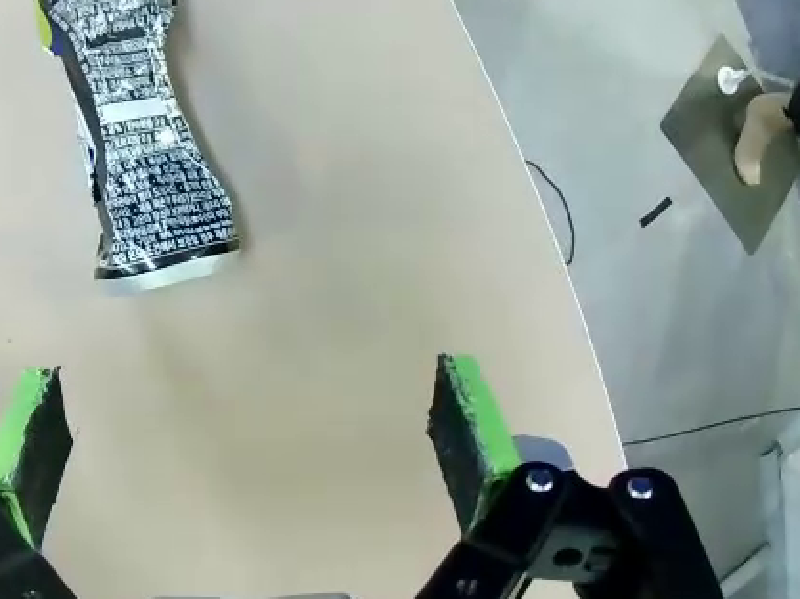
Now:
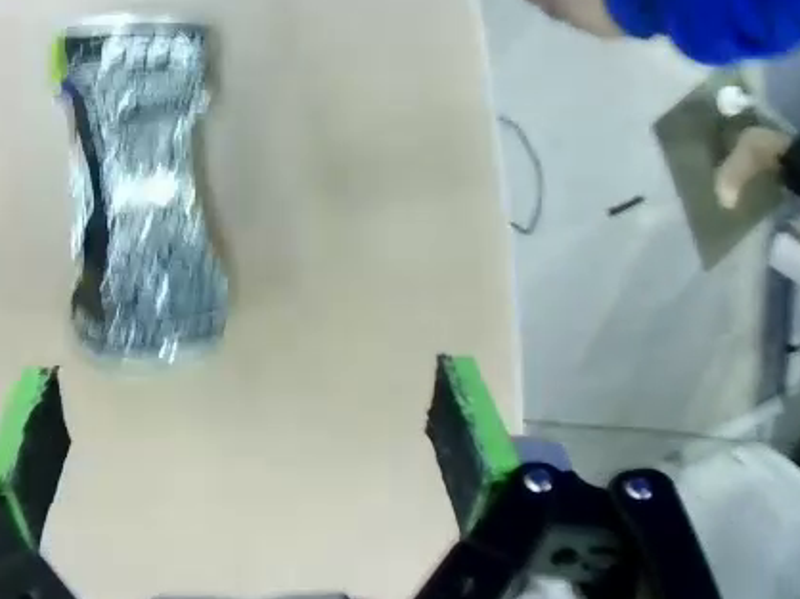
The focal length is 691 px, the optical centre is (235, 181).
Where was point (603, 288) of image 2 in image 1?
[657, 297]
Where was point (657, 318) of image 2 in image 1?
[718, 312]
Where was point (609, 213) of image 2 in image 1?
[643, 223]
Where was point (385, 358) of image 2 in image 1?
[411, 270]
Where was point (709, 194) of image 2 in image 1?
[733, 177]
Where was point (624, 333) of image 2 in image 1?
[690, 337]
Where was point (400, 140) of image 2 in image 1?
[365, 53]
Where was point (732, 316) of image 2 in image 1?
[791, 289]
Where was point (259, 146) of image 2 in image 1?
[237, 83]
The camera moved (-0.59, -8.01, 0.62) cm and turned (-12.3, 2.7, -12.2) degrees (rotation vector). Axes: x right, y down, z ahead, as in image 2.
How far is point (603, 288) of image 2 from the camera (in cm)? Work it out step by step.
Match in image 1: (657, 297)
Lens distortion: too large to triangulate
Depth by eye: about 122.0 cm
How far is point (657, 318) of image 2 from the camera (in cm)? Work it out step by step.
Match in image 1: (718, 312)
Lens distortion: too large to triangulate
Depth by eye: about 124.6 cm
